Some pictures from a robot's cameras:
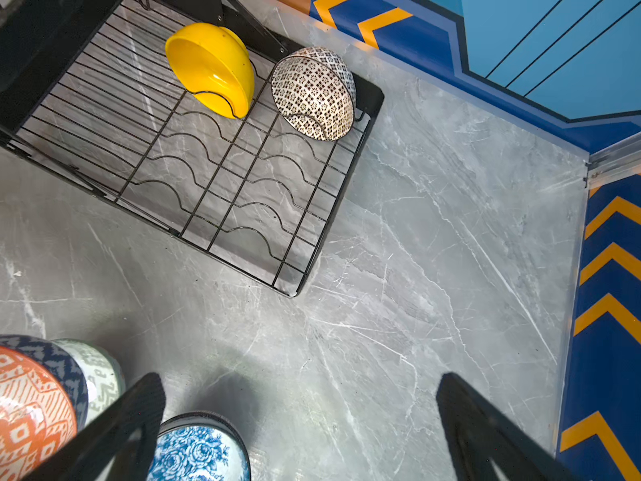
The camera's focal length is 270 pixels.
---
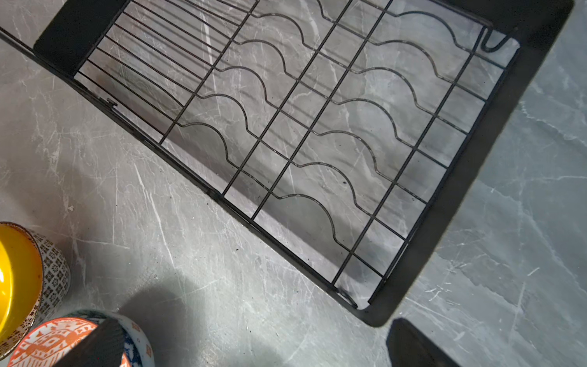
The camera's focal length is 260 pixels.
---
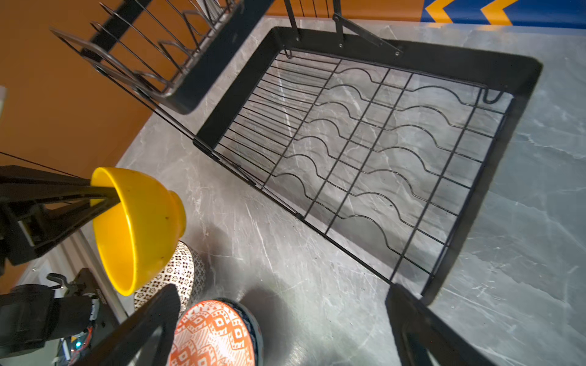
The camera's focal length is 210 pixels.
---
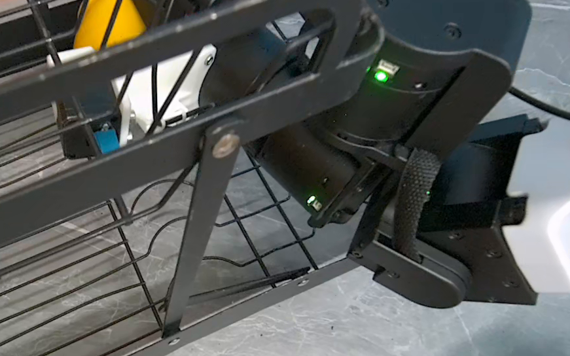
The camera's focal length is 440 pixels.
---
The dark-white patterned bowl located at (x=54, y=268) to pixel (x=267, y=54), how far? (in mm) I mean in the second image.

approximately 300 mm

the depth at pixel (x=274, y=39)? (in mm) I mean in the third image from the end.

approximately 295 mm

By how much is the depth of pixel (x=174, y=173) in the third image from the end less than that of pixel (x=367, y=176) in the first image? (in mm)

129 mm

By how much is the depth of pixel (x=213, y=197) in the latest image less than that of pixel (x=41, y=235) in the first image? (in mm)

173 mm

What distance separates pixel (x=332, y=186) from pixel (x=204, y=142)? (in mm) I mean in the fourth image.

approximately 136 mm

